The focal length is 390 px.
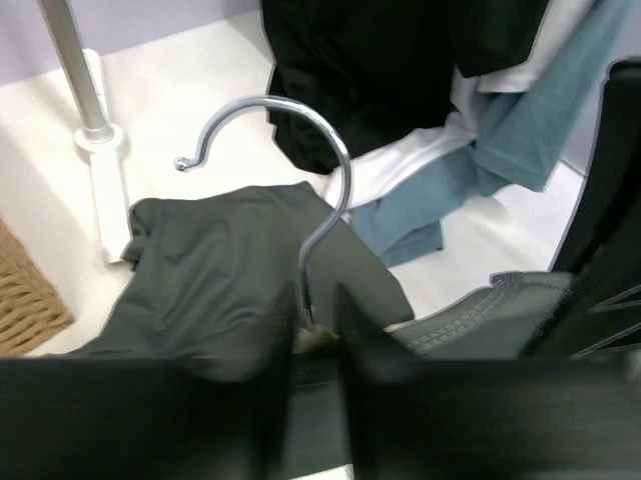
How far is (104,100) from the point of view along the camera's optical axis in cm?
52.6

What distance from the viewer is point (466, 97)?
1.572 ft

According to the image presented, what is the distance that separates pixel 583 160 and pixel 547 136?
0.275 m

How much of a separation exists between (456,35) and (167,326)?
1.244 feet

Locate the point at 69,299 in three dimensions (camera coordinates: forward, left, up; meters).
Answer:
(0.393, 0.256, -0.057)

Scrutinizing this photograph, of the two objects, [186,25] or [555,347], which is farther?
[186,25]

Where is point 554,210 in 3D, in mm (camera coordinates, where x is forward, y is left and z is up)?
(550, -330, 47)

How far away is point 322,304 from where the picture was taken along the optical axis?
41.1 centimetres

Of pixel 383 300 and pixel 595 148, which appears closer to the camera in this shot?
pixel 595 148

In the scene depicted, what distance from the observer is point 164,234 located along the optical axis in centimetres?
42.6

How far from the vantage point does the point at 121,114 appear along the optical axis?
21.23 inches

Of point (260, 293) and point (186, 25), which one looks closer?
point (260, 293)

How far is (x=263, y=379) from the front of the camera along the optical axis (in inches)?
2.54

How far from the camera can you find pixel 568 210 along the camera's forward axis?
55.4 centimetres

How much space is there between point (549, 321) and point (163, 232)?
0.381 m

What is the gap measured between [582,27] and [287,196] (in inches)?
13.00

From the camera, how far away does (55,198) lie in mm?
453

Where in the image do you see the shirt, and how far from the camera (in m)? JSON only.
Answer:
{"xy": [219, 270], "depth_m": 0.410}
